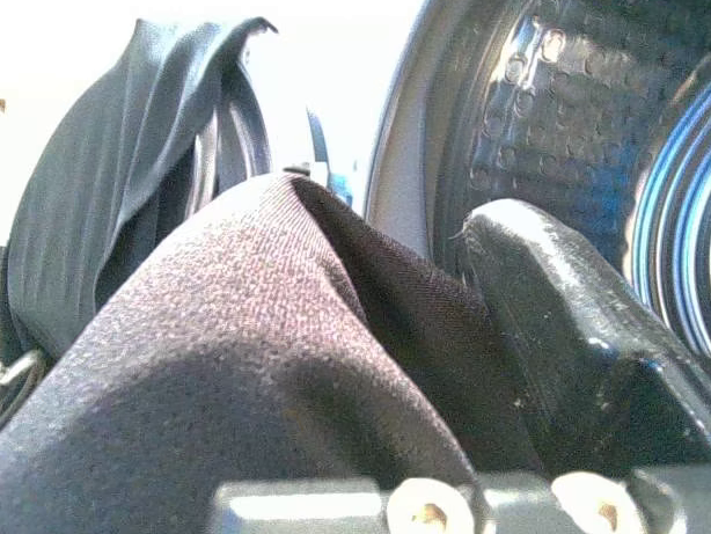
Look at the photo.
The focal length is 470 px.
farther target (point <281, 270>, point <571, 121>): Point <571, 121>.
point <395, 253> depth from viewpoint: 9 cm.
farther from camera (point <679, 15> vs point <373, 358>): Point <679, 15>.
dist point <221, 109> to point <281, 270>: 34 cm.
nearest pick (point <221, 109>, point <598, 163>): Point <221, 109>.
dist point <598, 163> to point <373, 358>: 59 cm.
